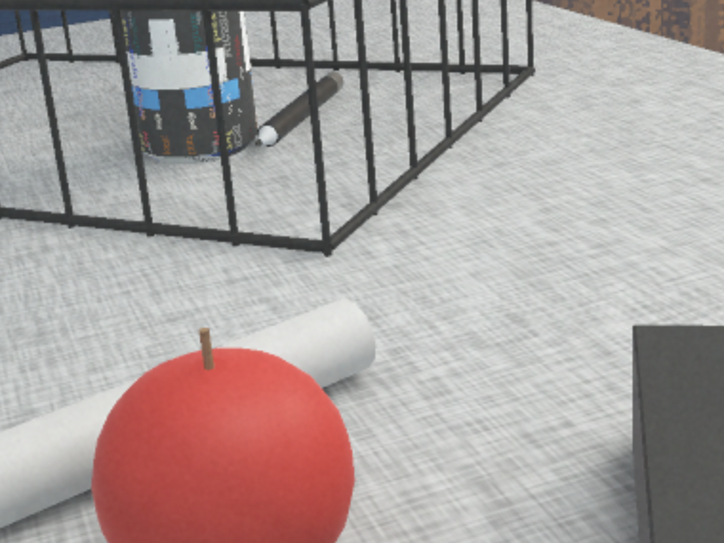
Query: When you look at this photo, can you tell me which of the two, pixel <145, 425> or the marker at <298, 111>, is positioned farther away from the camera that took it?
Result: the marker at <298, 111>
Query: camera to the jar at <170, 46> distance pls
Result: 58.9 centimeters
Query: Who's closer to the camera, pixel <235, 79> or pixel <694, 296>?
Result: pixel <694, 296>
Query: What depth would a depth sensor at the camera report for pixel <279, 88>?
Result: 75.2 centimeters
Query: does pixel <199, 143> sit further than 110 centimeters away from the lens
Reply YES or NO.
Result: NO
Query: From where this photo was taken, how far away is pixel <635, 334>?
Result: 32.3 centimeters
